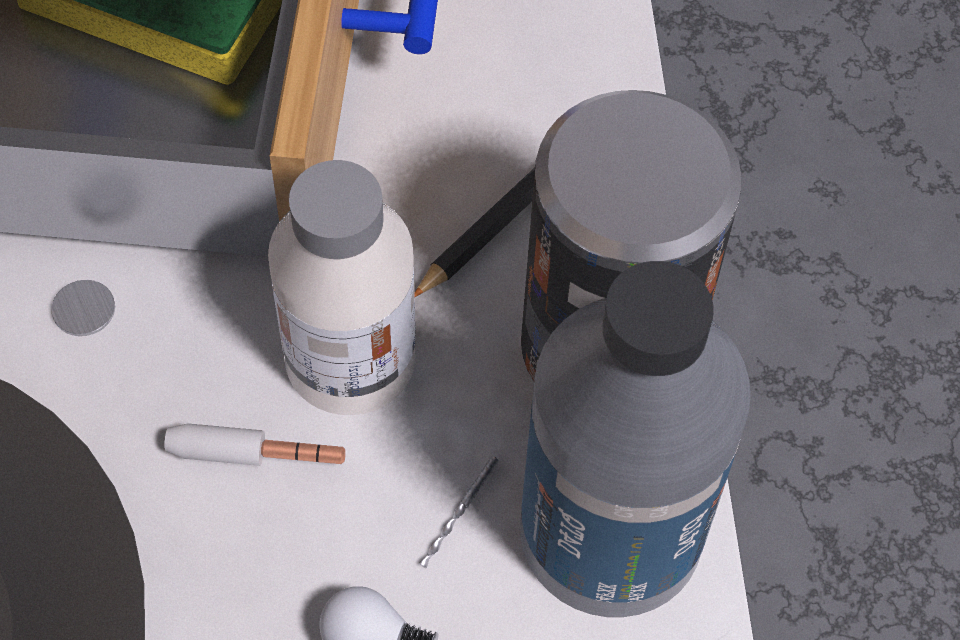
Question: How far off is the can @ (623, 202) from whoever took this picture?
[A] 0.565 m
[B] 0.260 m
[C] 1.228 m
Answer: A

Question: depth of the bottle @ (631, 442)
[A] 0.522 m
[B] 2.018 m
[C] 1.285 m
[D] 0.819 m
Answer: A

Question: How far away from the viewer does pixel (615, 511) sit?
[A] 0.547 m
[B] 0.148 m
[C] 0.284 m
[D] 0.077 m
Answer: A

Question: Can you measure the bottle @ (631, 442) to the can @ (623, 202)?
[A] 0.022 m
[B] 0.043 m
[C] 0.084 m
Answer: C

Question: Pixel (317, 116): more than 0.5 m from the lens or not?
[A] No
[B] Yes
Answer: B

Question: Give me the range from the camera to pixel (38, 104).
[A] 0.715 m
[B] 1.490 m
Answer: A

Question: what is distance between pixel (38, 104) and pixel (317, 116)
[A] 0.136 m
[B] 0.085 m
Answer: A

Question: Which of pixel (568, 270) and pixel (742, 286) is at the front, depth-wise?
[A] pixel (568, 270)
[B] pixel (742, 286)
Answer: A

